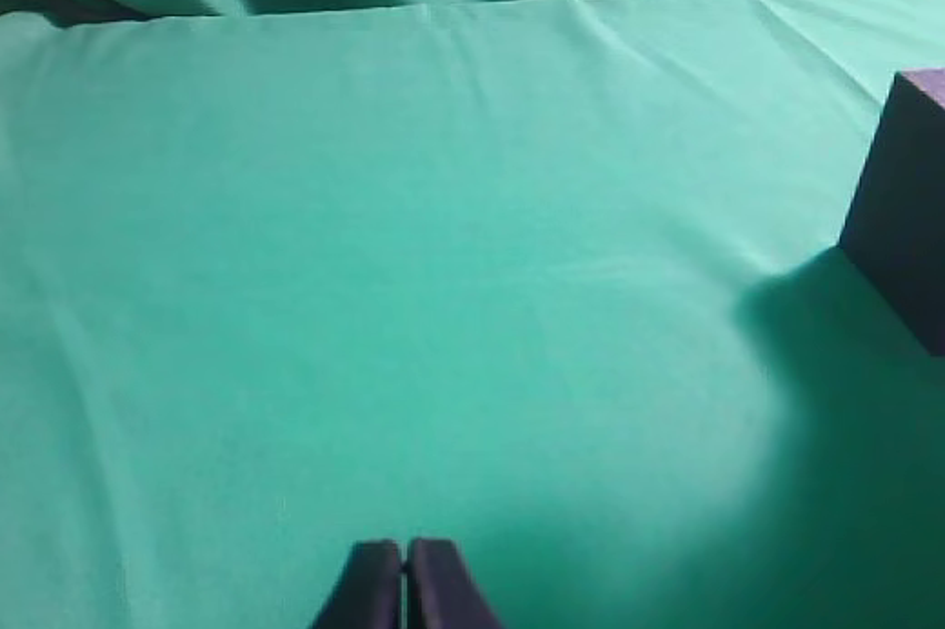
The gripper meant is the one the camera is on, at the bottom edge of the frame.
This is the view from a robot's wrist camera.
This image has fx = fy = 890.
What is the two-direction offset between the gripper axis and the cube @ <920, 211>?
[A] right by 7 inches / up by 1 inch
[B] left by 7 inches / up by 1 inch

A

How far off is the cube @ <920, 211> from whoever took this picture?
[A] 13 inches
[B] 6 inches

A

